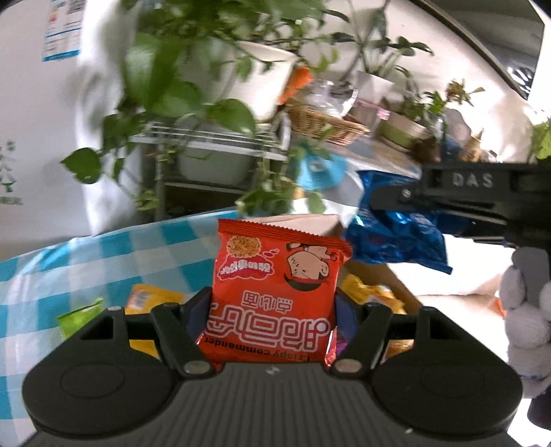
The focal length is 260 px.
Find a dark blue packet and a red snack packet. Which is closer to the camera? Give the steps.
Dark blue packet: at (379, 236), depth ≈ 16.8 cm
Red snack packet: at (274, 283), depth ≈ 13.9 cm
Comparison: 13.9 < 16.8
Closer to the camera: red snack packet
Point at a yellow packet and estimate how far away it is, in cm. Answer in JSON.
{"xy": [146, 297], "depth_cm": 26.6}
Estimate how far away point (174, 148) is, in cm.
31.6
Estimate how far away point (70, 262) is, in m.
0.297
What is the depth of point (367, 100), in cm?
61.4
